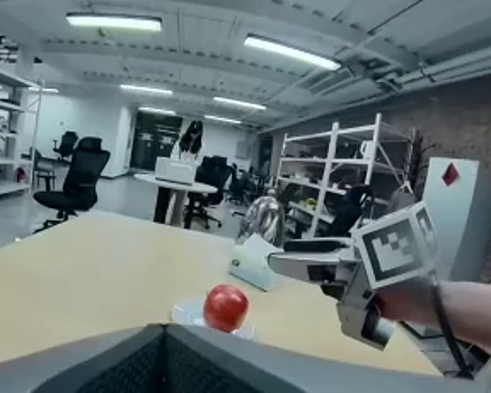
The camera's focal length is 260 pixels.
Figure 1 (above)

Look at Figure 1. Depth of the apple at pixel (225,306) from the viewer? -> about 0.39 meters
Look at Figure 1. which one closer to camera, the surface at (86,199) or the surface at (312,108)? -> the surface at (86,199)
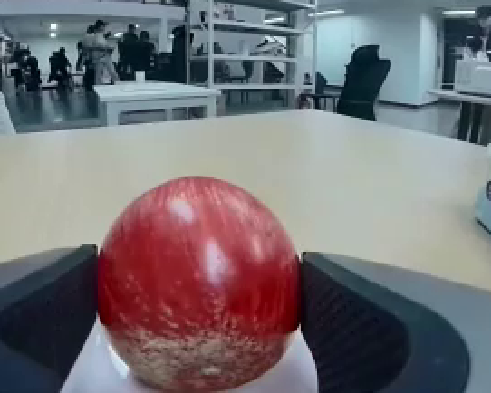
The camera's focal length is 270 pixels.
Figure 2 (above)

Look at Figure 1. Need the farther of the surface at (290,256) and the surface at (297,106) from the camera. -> the surface at (297,106)
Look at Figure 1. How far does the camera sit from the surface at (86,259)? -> about 0.52 meters
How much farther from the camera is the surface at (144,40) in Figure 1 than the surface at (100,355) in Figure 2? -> 3.38 meters
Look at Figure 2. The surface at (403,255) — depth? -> about 0.20 meters
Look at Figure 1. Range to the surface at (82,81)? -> about 4.37 meters
